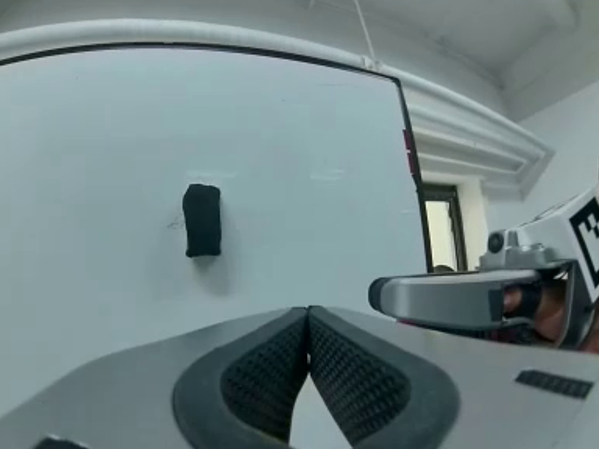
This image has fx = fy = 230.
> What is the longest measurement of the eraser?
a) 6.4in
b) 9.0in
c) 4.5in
c
